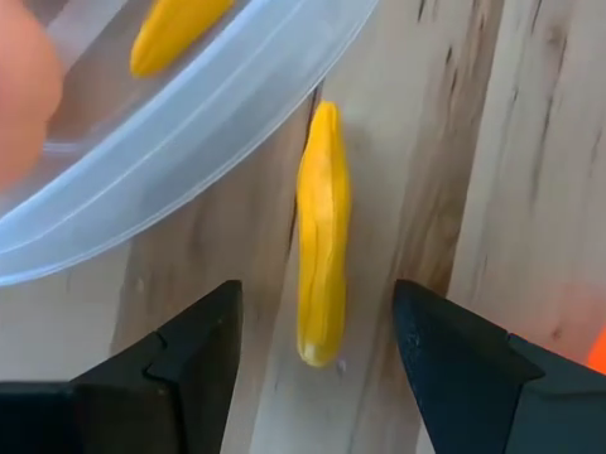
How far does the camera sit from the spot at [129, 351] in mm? 65mm
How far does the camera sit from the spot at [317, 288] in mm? 97mm
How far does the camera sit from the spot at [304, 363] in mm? 107mm
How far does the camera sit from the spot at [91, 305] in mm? 109mm
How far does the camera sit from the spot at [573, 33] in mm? 107mm
